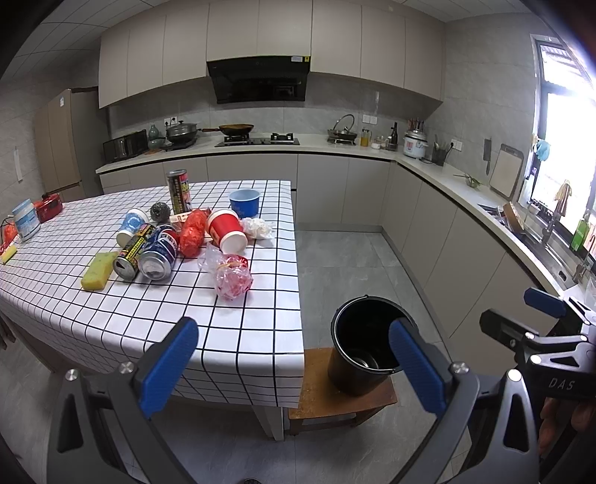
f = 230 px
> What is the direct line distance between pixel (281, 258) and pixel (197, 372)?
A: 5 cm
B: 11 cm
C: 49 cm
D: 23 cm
D
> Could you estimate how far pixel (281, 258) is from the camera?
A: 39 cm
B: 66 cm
A
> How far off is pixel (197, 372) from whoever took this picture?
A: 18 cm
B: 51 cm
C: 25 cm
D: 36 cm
C
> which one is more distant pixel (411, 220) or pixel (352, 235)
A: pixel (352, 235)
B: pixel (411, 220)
A
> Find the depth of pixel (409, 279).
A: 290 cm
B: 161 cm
B
